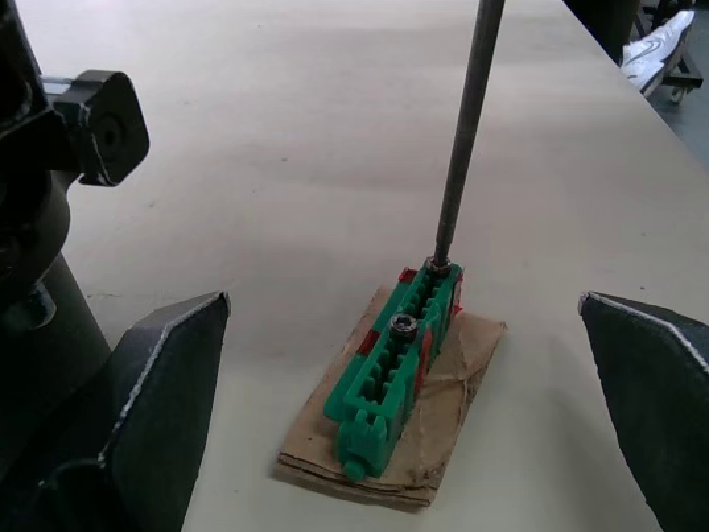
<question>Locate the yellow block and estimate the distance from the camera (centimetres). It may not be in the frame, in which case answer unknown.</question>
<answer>unknown</answer>
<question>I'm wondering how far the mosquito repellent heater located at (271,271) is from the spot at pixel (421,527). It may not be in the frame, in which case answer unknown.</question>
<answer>unknown</answer>
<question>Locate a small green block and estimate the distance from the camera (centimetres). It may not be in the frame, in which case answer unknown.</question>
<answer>(391,368), 8.9cm</answer>
